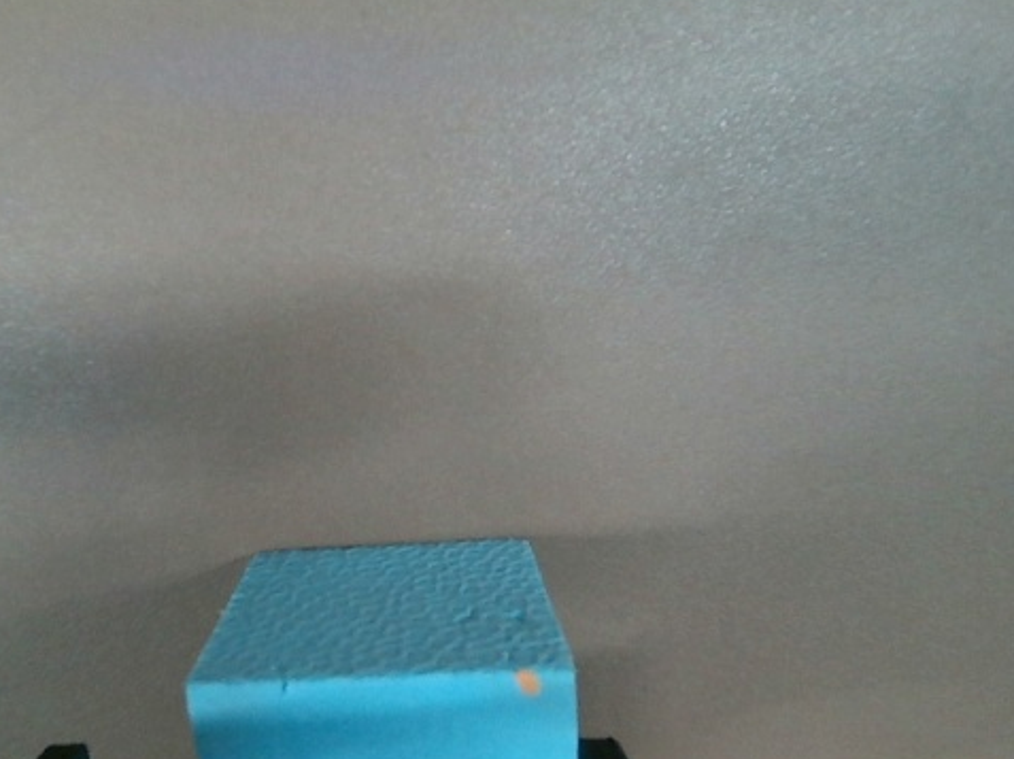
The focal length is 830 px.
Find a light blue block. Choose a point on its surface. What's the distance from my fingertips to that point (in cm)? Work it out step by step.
Where the fingertips would meet: pixel (335, 751), depth ~ 16.4 cm
Light blue block: pixel (381, 692), depth ~ 12.1 cm
Ahead = object depth - fingertip depth = 12.1 - 16.4 = -4.3 cm
Right of the fingertips ~ 1.0 cm
Down from the fingertips ~ -2.4 cm
Straight-line distance = sqrt(ahead**2 + right**2 + down**2) = sqrt((-4.3)**2 + 1.0**2 + (-2.4)**2) = 5.0 cm
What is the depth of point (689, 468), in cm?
16.9
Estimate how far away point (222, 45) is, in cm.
15.3
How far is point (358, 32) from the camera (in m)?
0.152
